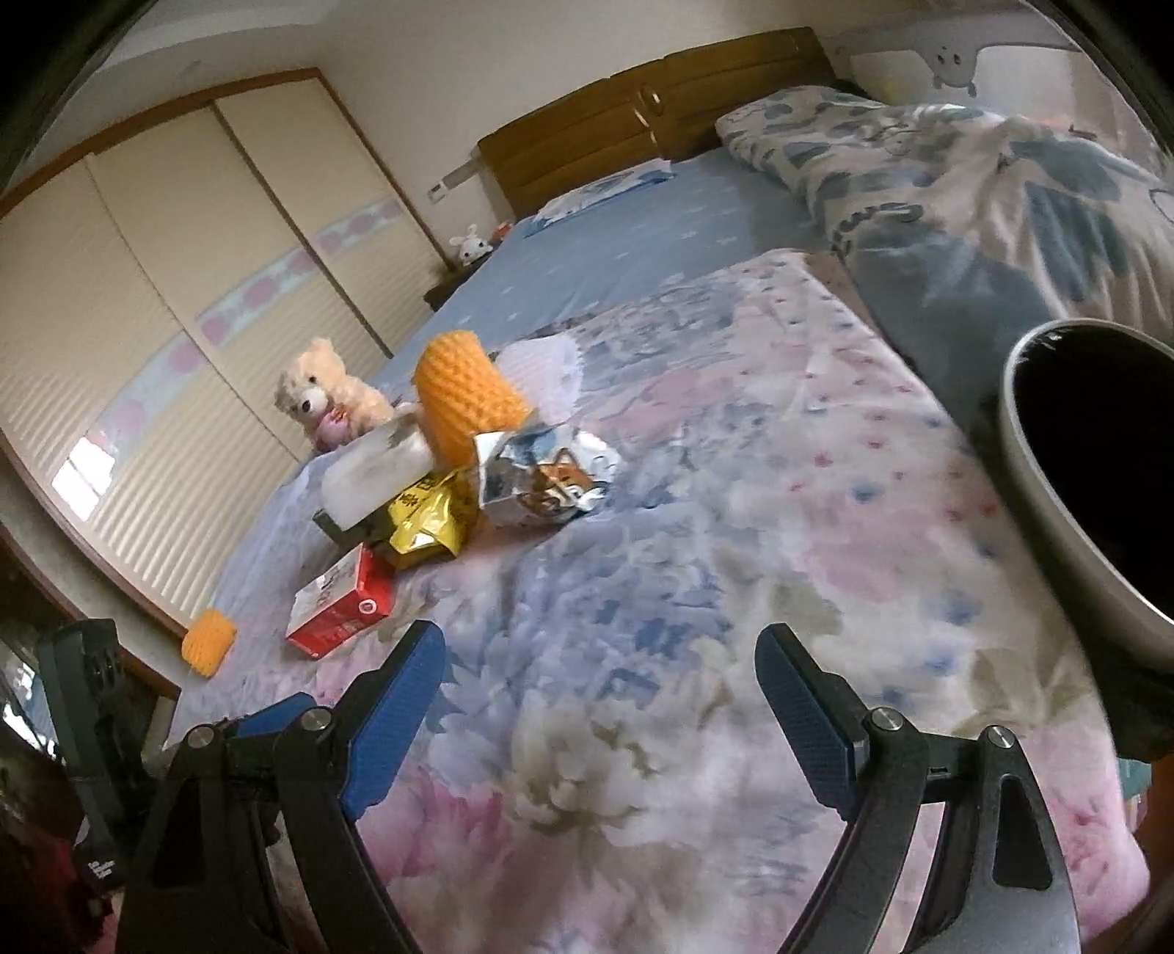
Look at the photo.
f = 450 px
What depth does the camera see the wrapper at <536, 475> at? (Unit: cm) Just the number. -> 22.4
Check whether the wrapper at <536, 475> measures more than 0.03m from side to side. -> Yep.
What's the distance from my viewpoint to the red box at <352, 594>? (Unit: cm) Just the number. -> 24.9
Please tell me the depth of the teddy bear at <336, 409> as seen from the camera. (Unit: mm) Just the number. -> 590
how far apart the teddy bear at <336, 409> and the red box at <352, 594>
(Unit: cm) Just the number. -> 46.2
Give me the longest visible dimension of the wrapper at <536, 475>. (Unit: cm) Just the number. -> 7.7
